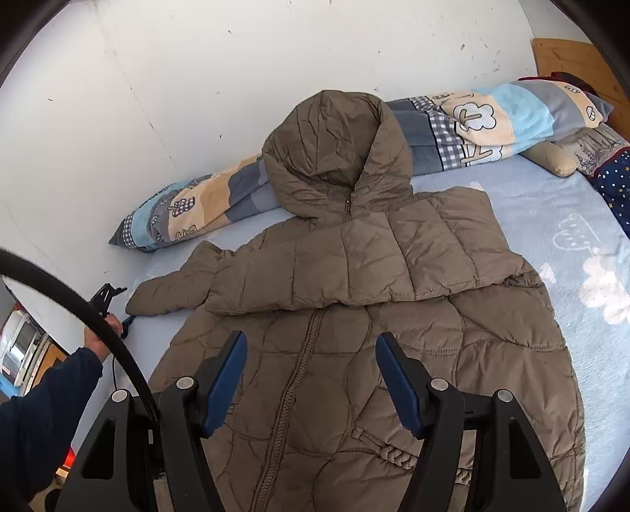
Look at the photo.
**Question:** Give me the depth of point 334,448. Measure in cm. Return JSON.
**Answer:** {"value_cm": 15}

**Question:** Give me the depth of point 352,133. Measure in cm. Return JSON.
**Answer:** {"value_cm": 40}

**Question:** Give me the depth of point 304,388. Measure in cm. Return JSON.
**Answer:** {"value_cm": 21}

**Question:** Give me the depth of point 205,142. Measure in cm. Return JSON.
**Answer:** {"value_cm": 100}

